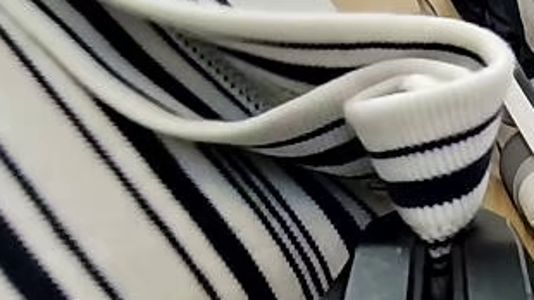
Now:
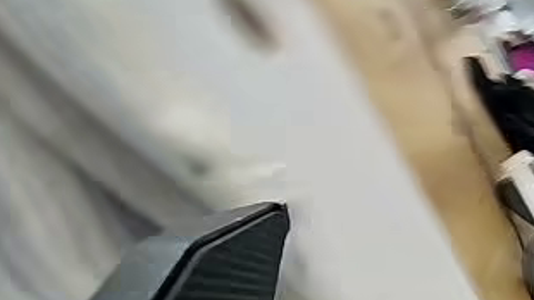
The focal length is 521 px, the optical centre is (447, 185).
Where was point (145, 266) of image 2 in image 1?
on the gripper
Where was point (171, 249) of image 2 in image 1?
on the gripper
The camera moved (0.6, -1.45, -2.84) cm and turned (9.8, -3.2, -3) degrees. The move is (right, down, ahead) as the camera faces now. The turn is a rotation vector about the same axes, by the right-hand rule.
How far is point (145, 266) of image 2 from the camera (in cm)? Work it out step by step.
Match in image 1: it moves with the camera, so can't triangulate
Depth ≈ 6.9 cm
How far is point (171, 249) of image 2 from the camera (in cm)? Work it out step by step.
Match in image 1: it moves with the camera, so can't triangulate
Depth ≈ 7.2 cm
